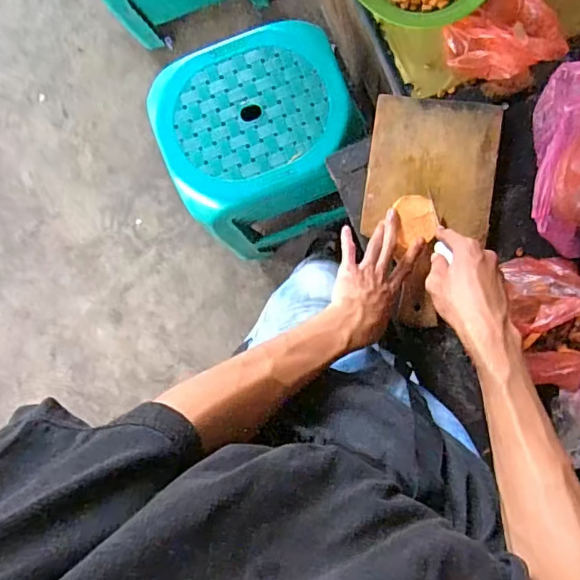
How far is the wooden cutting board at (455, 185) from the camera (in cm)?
68.6
